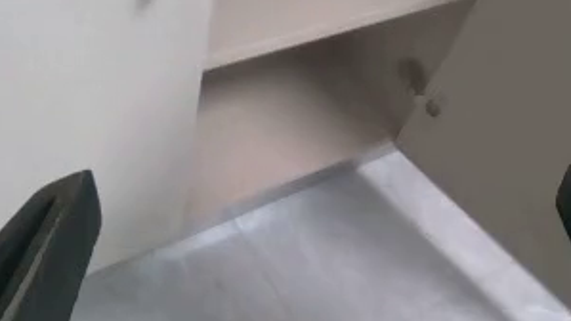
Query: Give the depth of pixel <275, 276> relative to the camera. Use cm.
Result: about 92.8 cm
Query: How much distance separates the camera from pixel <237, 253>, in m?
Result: about 0.926 m
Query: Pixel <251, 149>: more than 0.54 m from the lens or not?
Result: yes
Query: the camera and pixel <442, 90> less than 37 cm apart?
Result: no
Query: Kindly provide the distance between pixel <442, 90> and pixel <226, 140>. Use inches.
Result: about 12.3 in
